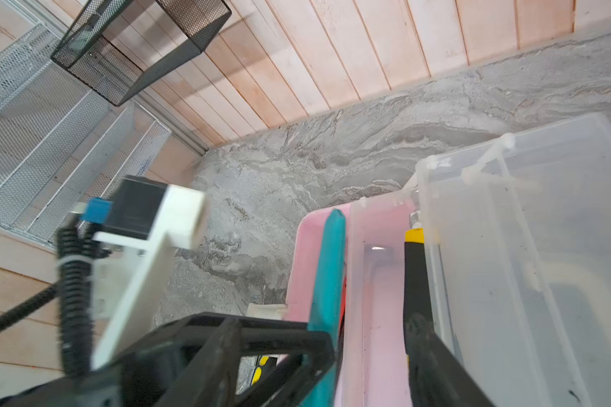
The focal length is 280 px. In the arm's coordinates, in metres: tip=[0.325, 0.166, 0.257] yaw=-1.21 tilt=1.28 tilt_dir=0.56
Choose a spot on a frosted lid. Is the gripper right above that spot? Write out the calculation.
Frosted lid: at (535, 286)
Spot straight below the gripper: (465, 403)
Offset right in the picture ≈ 0.077 m
Offset up in the picture ≈ 0.038 m
Picture right, in the arm's axes = (cos(yaw), sin(yaw)) = (cos(-1.21), sin(-1.21)) = (0.353, -0.936)
Picture up, in the arm's axes = (-sin(yaw), cos(yaw)) = (0.936, 0.353)
Move = offset right × picture right + offset up × picture up = 0.077 × (0.353, -0.936) + 0.038 × (0.936, 0.353) = (0.063, -0.059) m
Target = tip + move = (0.325, 0.166) + (0.063, -0.059) = (0.388, 0.107) m
Distance to move = √(0.063² + (-0.059)²) = 0.086 m
Lined up (within 0.02 m)? 0.086 ≥ 0.02, so no
